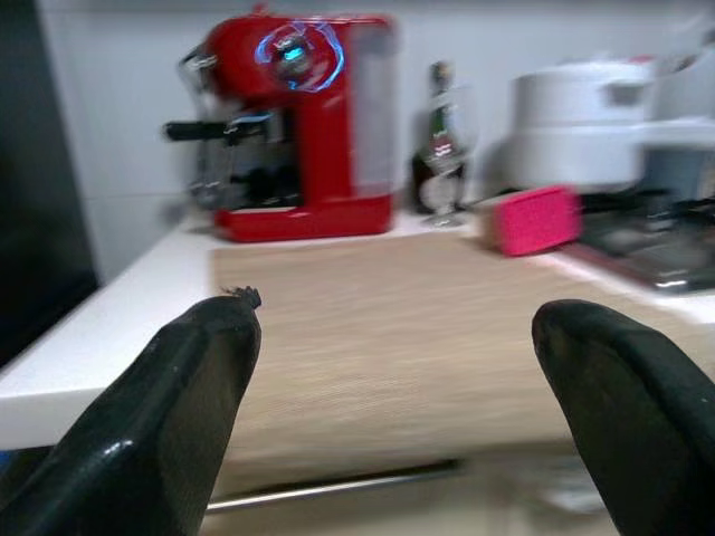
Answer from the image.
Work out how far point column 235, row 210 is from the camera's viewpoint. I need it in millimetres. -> 579 mm
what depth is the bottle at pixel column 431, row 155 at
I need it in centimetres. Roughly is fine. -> 65 cm
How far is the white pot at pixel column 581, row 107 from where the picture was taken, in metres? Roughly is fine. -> 0.59 m
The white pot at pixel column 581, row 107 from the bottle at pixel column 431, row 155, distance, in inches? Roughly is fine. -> 8 in
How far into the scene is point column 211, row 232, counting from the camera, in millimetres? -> 638 mm
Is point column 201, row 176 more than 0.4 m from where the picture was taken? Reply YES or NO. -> YES
